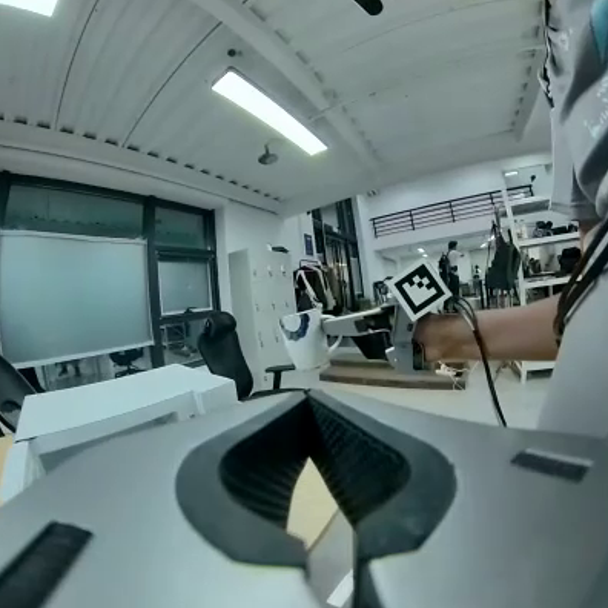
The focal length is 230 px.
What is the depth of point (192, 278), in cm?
298.5
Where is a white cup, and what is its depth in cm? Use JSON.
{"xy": [301, 329], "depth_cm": 35.9}
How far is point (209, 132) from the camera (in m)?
2.090
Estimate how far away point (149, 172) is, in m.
2.218
